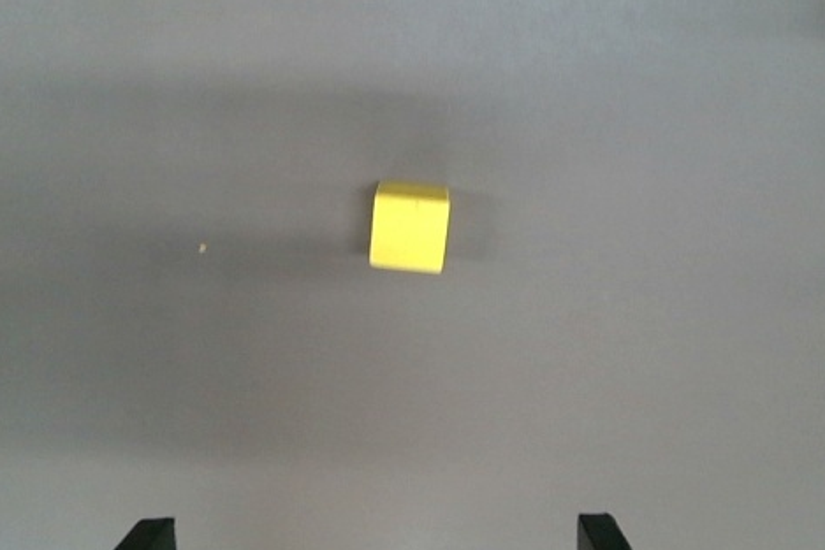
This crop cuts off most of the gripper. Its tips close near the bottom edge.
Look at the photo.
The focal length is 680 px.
Query: I need the offset from my fingertips to the yellow block along my own left/right, up/down and forward/back axes. I need it in cm.
Result: right: 0.3; up: 6.0; forward: 29.8
